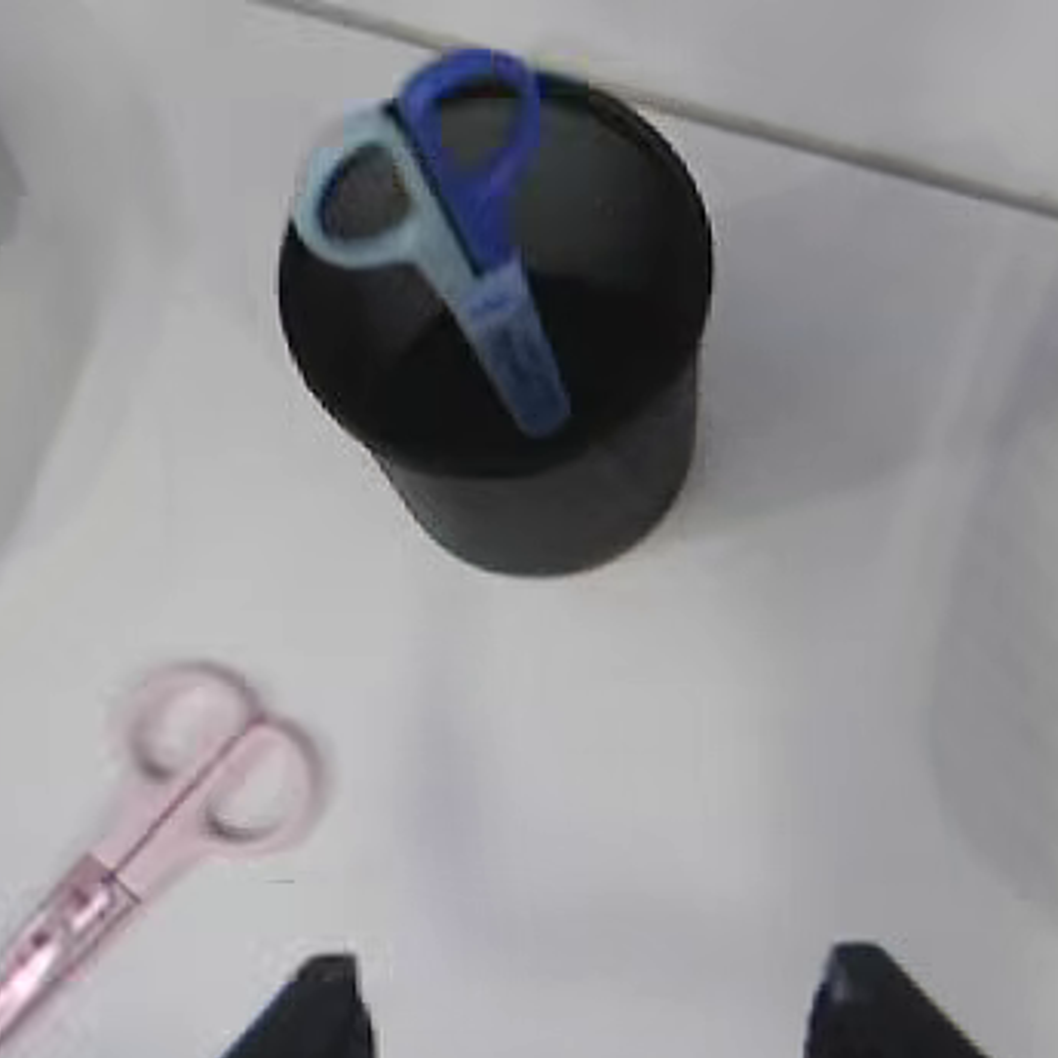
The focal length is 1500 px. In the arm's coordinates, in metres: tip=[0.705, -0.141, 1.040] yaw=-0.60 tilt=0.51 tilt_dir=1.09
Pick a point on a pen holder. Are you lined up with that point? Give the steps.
Pen holder: at (611, 231)
Spot straight below the gripper: (628, 863)
Error right in the image: about -0.002 m
Error up in the image: about 0.139 m
Image right, in the arm's axes = (cos(yaw), sin(yaw)) = (cos(-0.60), sin(-0.60)) = (0.825, -0.565)
Image up, in the arm's axes = (-sin(yaw), cos(yaw)) = (0.565, 0.825)
Move = error right * image right + error up * image up = -0.002 * (0.825, -0.565) + 0.139 * (0.565, 0.825) = (0.077, 0.116) m
Goal = tip + move = (0.705, -0.141) + (0.077, 0.116) = (0.782, -0.025) m
Distance to move = sqrt(0.077^2 + 0.116^2) = 0.139 m
Lined up (within 0.02 m)? 0.139 >= 0.02, so no
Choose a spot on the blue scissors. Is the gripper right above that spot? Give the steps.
Blue scissors: at (455, 231)
Spot straight below the gripper: (628, 863)
Error right in the image: about -0.032 m
Error up in the image: about 0.128 m
Image right, in the arm's axes = (cos(yaw), sin(yaw)) = (cos(-0.60), sin(-0.60)) = (0.825, -0.565)
Image up, in the arm's axes = (-sin(yaw), cos(yaw)) = (0.565, 0.825)
Move = error right * image right + error up * image up = -0.032 * (0.825, -0.565) + 0.128 * (0.565, 0.825) = (0.046, 0.124) m
Goal = tip + move = (0.705, -0.141) + (0.046, 0.124) = (0.751, -0.017) m
Distance to move = sqrt(0.046^2 + 0.124^2) = 0.132 m
Lined up (within 0.02 m)? 0.132 >= 0.02, so no
